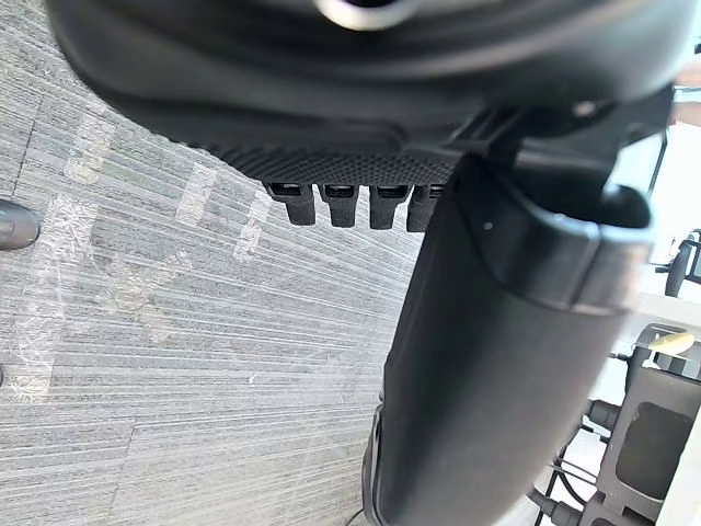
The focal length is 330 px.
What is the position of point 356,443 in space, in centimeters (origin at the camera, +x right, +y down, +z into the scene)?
(-3.0, 57.7, 112.5)

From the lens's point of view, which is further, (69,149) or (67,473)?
(67,473)

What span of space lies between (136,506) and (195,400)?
230 mm

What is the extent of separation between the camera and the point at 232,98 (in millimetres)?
48

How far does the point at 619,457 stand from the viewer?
2.877 feet

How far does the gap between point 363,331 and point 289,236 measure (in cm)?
41.1

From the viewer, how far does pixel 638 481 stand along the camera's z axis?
32.40 inches

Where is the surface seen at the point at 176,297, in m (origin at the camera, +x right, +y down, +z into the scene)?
(-0.355, 0.038, 0.613)

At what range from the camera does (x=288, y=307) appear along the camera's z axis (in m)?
0.80

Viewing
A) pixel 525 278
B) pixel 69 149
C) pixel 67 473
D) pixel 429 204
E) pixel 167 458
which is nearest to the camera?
pixel 525 278

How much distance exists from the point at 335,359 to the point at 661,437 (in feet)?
2.87

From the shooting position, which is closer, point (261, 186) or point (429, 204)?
point (429, 204)

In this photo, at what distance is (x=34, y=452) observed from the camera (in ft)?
1.67

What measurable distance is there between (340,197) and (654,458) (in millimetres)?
1133

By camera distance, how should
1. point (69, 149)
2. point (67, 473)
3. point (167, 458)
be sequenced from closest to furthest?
point (69, 149) → point (67, 473) → point (167, 458)

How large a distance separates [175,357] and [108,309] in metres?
0.15

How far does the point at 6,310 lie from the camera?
453mm

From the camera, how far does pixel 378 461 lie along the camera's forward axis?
0.08m

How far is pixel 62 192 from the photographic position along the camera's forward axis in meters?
0.47

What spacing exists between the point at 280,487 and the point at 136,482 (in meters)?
0.40

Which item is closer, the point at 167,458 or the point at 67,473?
the point at 67,473

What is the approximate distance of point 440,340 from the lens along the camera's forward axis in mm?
57

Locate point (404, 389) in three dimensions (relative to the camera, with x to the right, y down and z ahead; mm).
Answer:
(8, 22, 65)
